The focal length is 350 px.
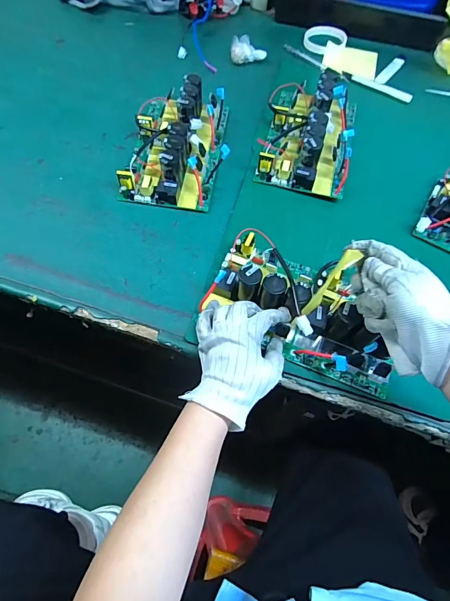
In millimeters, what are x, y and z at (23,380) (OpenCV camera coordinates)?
(-637, 252, 1083)

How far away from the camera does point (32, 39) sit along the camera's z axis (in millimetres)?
717

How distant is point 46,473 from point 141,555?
0.913m

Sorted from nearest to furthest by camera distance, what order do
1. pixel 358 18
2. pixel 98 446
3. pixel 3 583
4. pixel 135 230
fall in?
pixel 3 583 < pixel 135 230 < pixel 358 18 < pixel 98 446

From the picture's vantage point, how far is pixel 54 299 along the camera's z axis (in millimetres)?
450

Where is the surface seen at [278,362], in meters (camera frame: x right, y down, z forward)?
(0.058, 0.068, 0.382)

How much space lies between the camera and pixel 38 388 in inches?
42.35

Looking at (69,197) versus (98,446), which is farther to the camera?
(98,446)

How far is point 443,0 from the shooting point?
0.770 meters

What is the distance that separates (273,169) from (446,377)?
384 mm

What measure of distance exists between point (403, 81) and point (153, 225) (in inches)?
23.42

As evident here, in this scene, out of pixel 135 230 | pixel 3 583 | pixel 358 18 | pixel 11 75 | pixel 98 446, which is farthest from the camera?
pixel 98 446

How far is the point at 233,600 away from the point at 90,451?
0.754 metres

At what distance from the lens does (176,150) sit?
51.1 cm

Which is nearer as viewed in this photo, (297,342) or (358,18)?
(297,342)

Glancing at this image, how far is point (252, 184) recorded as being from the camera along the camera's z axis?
0.559 m

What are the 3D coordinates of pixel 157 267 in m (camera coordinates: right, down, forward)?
(-0.094, -0.045, 0.483)

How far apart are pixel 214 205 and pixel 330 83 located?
30.2cm

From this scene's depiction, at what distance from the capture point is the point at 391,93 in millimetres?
690

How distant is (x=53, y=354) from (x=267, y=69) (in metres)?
0.941

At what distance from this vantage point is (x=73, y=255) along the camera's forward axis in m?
0.484

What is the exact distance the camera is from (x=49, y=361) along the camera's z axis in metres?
1.067

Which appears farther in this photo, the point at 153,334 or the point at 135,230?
the point at 135,230
